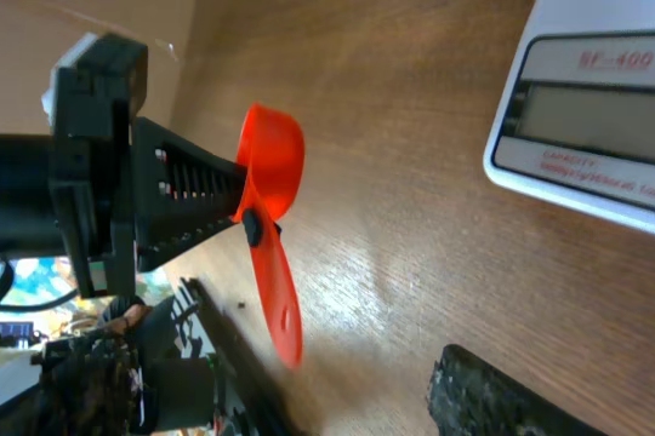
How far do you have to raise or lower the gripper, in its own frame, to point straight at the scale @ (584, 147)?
34 millimetres up
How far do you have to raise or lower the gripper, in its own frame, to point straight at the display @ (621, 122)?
44 millimetres up
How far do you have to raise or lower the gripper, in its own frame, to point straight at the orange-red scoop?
22 millimetres up
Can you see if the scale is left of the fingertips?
no
